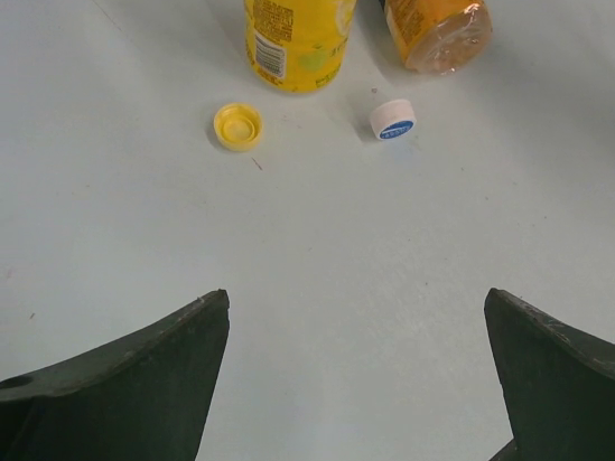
Prompt: If the white cap near (394, 119) stays put and the yellow cap near (238, 121) is nudged so they touch, which way is the yellow cap near (238, 121) nudged, left or right, as the camera sees it?
Response: right

Prompt: Suppose a gust pushed the yellow bottle near (299, 16) rightward in the camera's view. Would that bring it nearer to the white cap near (394, 119) side to side?
Response: yes

